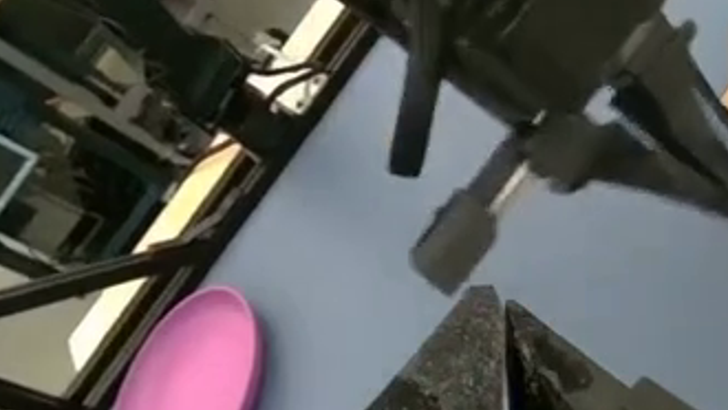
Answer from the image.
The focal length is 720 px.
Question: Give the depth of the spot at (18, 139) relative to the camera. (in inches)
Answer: 102.3 inches

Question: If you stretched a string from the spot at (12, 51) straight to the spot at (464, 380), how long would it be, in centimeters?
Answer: 283.1 centimeters

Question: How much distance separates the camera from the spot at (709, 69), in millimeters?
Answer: 436 millimeters

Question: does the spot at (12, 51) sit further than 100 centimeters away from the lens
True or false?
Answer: true

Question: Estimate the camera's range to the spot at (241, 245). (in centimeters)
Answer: 73.2 centimeters

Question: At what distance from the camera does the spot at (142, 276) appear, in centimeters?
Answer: 73.5 centimeters

